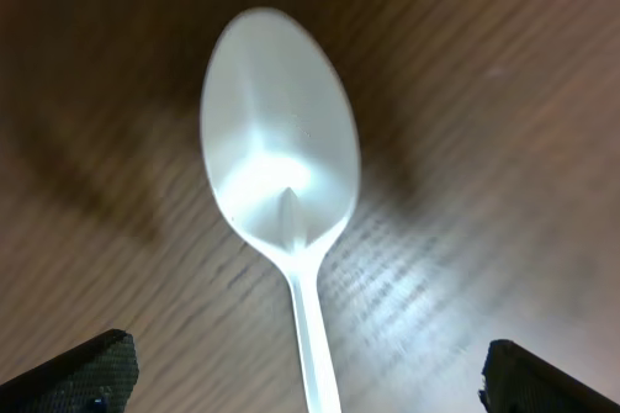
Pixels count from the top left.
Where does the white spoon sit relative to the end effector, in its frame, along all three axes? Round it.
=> Left: 0in, up: 2in, forward: 1in
